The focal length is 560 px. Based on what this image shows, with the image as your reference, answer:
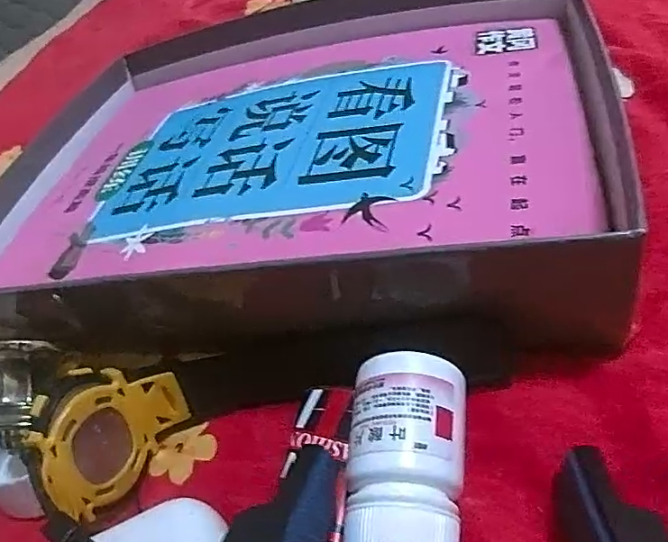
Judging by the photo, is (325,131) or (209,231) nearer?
(209,231)

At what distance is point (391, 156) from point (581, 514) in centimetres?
15.5

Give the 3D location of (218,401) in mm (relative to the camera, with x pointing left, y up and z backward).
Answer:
(37, -39, -166)

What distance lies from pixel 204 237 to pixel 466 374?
0.394ft

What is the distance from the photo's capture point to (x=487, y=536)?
0.362 feet

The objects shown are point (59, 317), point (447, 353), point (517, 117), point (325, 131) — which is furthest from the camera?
point (325, 131)

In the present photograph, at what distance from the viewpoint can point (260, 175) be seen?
23.0cm

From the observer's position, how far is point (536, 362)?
13.7 centimetres

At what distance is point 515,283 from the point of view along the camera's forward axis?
0.12 meters

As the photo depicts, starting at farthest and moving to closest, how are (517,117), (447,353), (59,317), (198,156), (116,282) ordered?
(198,156) → (517,117) → (59,317) → (116,282) → (447,353)

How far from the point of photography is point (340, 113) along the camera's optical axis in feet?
0.81

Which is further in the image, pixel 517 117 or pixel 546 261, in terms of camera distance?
pixel 517 117

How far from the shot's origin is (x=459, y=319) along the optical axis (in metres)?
0.14

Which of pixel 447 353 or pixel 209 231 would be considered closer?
pixel 447 353

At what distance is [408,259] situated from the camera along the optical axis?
0.411 ft

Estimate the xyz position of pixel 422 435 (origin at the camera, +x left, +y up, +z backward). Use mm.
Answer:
(-18, -35, -115)

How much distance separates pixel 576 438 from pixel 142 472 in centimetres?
12.9

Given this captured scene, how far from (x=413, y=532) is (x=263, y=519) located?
0.03m

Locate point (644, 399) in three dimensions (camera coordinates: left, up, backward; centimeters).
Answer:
(-7.4, -3.1, -11.7)

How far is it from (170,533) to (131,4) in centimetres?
68.8

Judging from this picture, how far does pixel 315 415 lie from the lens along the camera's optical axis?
0.14 metres

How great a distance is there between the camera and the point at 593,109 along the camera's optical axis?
0.18 meters
